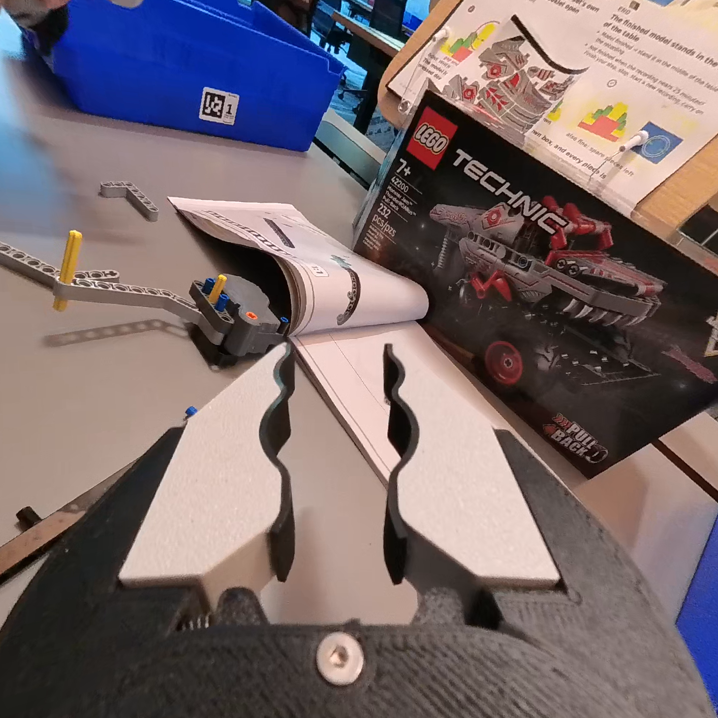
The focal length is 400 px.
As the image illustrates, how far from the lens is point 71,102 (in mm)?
359

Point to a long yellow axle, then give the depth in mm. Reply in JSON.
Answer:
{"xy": [67, 267], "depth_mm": 170}

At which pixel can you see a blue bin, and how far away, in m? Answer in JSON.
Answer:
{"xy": [184, 78], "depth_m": 0.383}

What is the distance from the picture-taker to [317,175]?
0.49 meters

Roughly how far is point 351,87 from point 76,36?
512.1cm

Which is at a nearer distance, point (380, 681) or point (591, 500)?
point (380, 681)

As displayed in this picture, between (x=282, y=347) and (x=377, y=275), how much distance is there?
18.3cm

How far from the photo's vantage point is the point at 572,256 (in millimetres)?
258

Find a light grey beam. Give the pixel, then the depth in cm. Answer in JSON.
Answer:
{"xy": [112, 288], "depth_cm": 19.1}

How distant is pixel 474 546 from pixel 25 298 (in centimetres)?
23.6

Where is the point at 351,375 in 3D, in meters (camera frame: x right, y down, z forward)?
(-0.006, 0.011, 0.254)

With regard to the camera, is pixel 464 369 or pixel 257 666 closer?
pixel 257 666

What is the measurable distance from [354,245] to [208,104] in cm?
22.4

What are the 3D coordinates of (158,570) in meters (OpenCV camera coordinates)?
(-0.032, 0.034, 0.060)

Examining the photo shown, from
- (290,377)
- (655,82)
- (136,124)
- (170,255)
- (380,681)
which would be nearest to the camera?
(380,681)

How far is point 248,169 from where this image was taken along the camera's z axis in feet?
1.38

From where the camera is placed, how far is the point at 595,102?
14.24 inches

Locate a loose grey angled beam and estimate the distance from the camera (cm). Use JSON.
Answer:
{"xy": [130, 196], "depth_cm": 28.8}

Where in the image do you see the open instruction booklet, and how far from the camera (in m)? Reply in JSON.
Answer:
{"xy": [327, 278], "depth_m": 0.246}

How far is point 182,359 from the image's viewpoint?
0.21 m

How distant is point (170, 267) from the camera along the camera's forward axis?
0.26 meters

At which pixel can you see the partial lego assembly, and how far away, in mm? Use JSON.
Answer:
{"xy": [225, 314], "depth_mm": 213}

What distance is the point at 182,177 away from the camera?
0.35m
